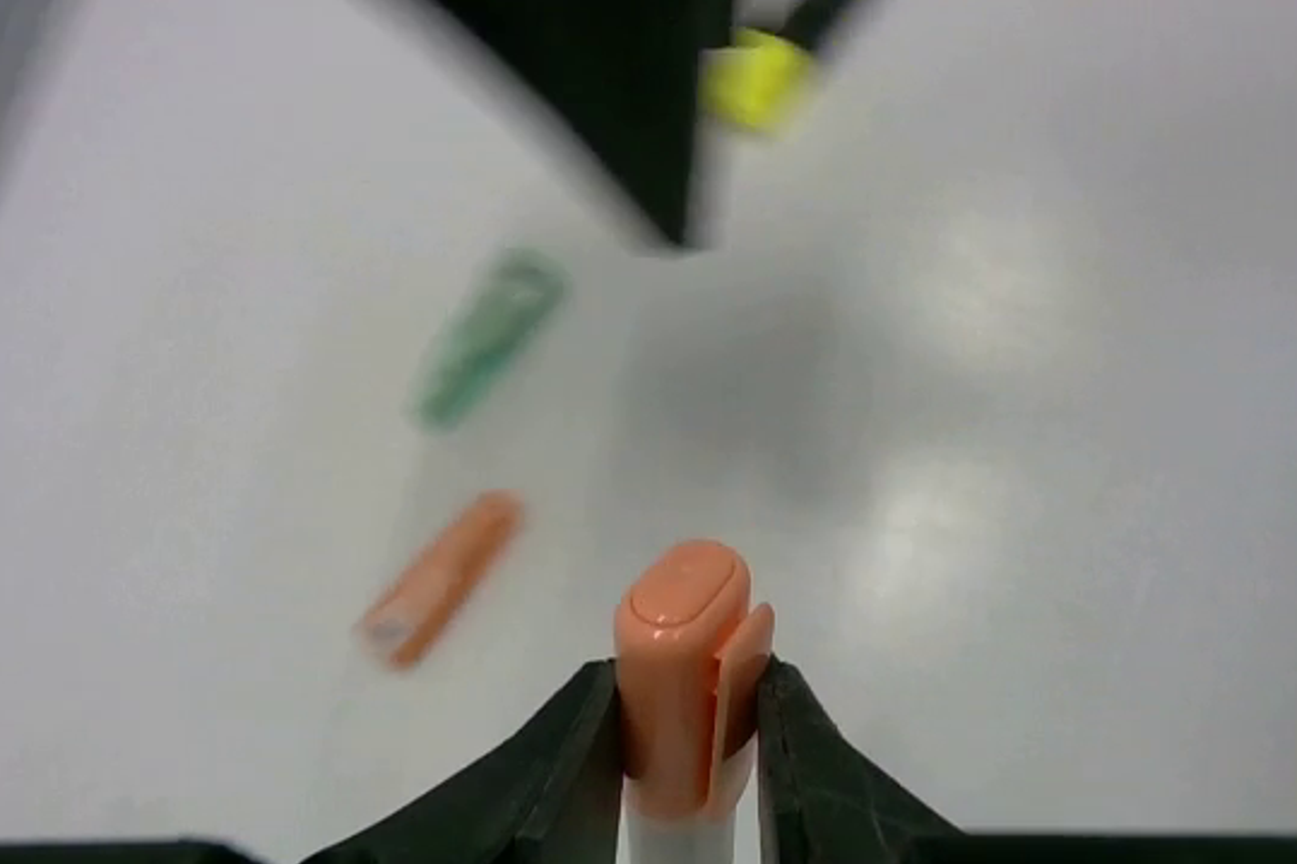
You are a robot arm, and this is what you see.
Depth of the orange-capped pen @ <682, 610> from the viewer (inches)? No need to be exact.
It's roughly 5 inches from the lens.

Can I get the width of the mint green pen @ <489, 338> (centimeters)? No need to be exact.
roughly 3 centimeters

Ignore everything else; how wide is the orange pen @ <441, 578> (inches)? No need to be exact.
Probably around 1 inch.

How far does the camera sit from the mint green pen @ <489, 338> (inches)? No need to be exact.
It's roughly 16 inches from the lens.

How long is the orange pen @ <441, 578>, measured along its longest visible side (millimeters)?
Around 88 millimeters long.

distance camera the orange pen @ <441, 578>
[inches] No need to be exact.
It's 15 inches away.

